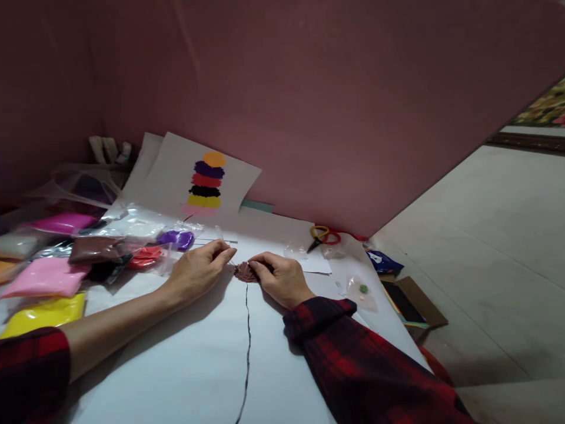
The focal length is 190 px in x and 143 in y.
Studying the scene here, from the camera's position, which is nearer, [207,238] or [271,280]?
[271,280]

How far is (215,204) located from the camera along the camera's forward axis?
456mm

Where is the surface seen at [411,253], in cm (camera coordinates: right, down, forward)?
(95.1, 40.6, 141.3)

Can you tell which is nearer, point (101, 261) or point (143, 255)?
point (101, 261)

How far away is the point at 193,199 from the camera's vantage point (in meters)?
0.431

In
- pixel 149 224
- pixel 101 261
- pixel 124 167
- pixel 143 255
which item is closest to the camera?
pixel 101 261

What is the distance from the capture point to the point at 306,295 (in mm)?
277

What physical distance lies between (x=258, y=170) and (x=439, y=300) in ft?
5.072

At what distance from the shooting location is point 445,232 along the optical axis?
51.71 inches

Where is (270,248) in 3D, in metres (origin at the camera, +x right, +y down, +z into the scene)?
(-0.026, 0.103, 0.390)

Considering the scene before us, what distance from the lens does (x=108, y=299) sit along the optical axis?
0.222 meters

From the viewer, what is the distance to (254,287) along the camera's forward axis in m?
0.299

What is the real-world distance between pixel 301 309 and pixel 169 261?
21.4cm

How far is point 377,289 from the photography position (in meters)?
0.391

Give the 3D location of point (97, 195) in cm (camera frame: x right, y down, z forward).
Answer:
(-34.6, -4.1, 33.3)

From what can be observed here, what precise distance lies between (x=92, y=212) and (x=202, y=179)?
0.218 meters

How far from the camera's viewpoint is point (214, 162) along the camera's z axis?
1.401 feet

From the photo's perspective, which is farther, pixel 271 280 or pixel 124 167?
pixel 124 167

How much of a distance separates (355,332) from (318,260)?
0.608ft

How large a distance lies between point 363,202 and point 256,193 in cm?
29.8

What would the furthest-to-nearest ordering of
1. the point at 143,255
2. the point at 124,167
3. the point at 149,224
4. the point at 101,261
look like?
the point at 124,167 > the point at 149,224 > the point at 143,255 > the point at 101,261

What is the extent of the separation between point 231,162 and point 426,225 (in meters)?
1.537

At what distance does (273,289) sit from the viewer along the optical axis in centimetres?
27.2
